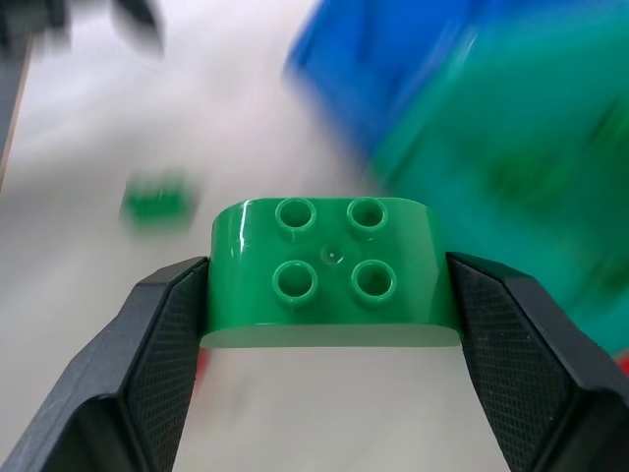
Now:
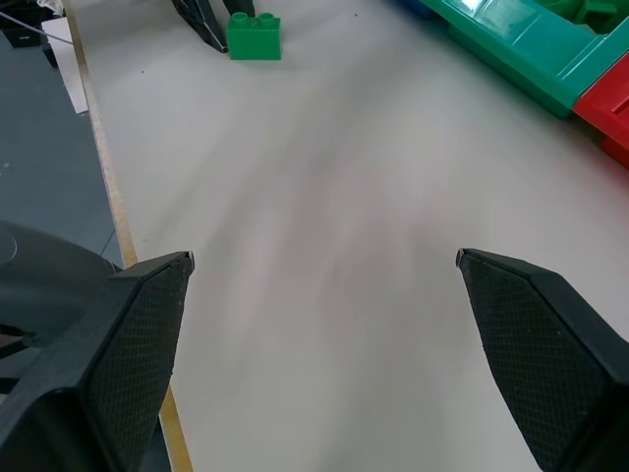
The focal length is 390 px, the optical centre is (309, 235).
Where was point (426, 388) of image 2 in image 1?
out of view
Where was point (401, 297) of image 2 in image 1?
out of view
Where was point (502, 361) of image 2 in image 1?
on the gripper
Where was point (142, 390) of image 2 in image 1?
on the gripper
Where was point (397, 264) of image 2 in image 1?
out of view
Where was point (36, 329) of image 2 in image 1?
out of view
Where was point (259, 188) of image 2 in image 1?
hidden
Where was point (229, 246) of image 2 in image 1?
out of view
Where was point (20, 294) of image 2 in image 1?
out of view
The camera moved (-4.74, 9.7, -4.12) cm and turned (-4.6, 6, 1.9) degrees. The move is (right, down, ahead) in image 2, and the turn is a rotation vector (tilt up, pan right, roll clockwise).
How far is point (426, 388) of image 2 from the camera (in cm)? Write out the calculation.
In image 1: out of view, so can't triangulate
Depth: about 12.8 cm
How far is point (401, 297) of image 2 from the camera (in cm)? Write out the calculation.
In image 1: out of view, so can't triangulate
Depth: about 14.9 cm
